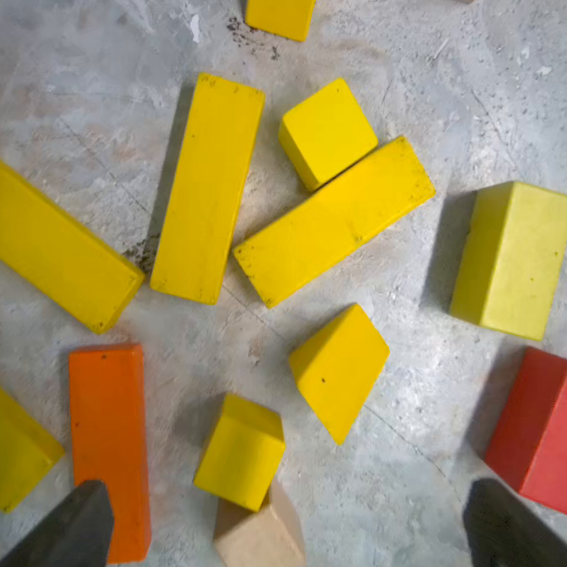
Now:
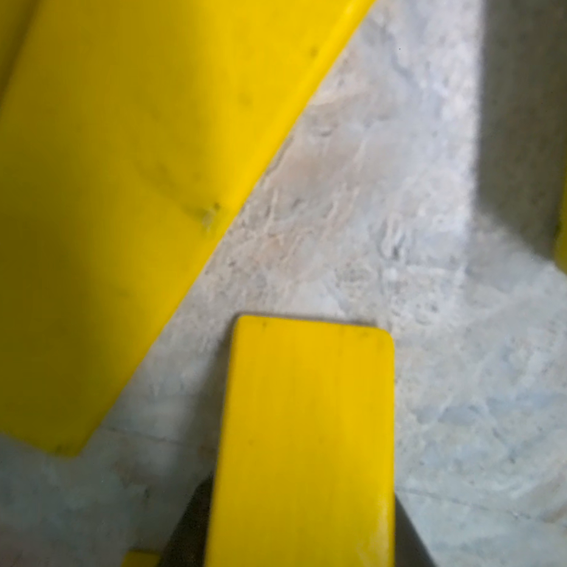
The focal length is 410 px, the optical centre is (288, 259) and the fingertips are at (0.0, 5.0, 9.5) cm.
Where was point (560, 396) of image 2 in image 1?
[444, 380]
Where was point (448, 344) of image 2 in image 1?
[406, 334]
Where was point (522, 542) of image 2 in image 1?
[416, 473]
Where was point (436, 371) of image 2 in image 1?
[398, 346]
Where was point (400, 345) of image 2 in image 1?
[388, 328]
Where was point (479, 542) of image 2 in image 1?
[396, 464]
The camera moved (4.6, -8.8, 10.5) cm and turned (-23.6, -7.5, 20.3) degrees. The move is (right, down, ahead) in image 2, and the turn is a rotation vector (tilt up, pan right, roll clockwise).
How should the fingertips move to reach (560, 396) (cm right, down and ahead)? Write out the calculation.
In image 1: (444, 380)
Lens distortion: small
Corrected for the turn = (444, 380) rotated by (23.6, 7.5, -20.3) degrees = (511, 138)
Shift in y = 138 - 396 = -258 px
Pixels from centre = 138 - 259 = -121 px
Depth = (focal length · move down - pixels from centre · move ahead) / shift = (410 · (-8.8) - (-121) · 10.5) / (-258) = (-3608 - (-1270.5)) / (-258) = -2337.5 / (-258) = 9.1 cm
Right of the camera ≈ 6.0 cm
Down from the camera ≈ 2.8 cm
From the fingertips = (right, down, depth) - fingertips = (6.0, 2.8, 9.1) - (0.0, 5.0, 9.5) = (6.0, -2.2, -0.4) cm
Between the fingers? no
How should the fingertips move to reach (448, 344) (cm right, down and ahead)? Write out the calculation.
In image 1: (406, 334)
Lens distortion: small
Corrected for the turn = (406, 334) rotated by (23.6, 7.5, -20.3) degrees = (461, 105)
Shift in y = 105 - 344 = -239 px
Pixels from centre = 105 - 259 = -154 px
Depth = (focal length · move down - pixels from centre · move ahead) / shift = (410 · (-8.8) - (-154) · 10.5) / (-239) = (-3608 - (-1617)) / (-239) = -1991 / (-239) = 8.3 cm
Right of the camera = (x - centre x) · depth / focal length = (448 - 288) · 8.3 / 410 = 3.2 cm
Down from the camera = (y - centre y) · depth / focal length = (344 - 259) · 8.3 / 410 = 1.7 cm
From the fingertips = (right, down, depth) - fingertips = (3.2, 1.7, 8.3) - (0.0, 5.0, 9.5) = (3.2, -3.3, -1.2) cm
Between the fingers? no
